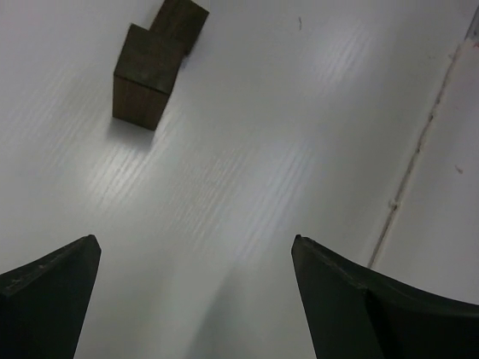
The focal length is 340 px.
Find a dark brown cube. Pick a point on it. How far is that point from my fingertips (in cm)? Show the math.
Where the fingertips would meet: at (193, 246), depth ≈ 14.9 cm
Dark brown cube: at (151, 57), depth ≈ 16.6 cm
Forward = object depth − fingertip depth = 16.6 − 14.9 = 1.7 cm
Right of the fingertips ≈ -2.2 cm
Down from the fingertips ≈ -9.2 cm
Distance = √(forward² + right² + down²) = √(1.7² + (-2.2)² + (-9.2)²) = 9.6 cm
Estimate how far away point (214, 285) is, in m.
0.223
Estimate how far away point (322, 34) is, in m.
0.269
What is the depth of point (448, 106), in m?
0.296
